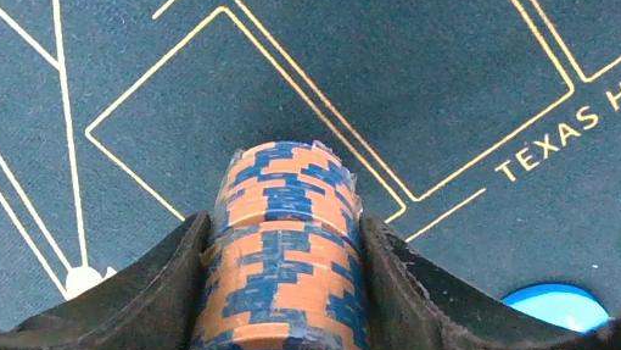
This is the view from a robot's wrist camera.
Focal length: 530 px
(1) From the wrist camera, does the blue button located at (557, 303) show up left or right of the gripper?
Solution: Right.
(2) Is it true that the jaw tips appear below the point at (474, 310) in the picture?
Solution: No.
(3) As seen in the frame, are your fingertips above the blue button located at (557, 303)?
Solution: Yes.
